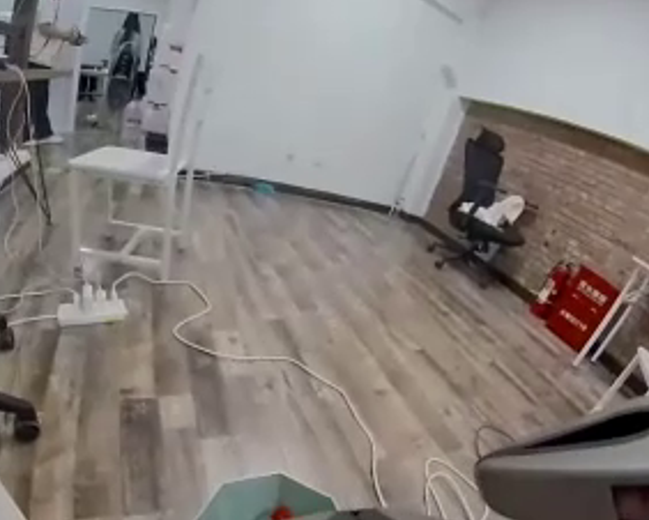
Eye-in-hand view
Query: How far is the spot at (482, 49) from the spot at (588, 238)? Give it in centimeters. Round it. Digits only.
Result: 212
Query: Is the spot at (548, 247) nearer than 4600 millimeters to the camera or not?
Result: yes
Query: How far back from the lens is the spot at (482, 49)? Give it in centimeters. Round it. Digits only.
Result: 309
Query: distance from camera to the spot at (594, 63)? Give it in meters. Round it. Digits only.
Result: 2.15
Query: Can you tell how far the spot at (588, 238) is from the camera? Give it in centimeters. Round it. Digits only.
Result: 221
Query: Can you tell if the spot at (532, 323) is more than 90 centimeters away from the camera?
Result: yes
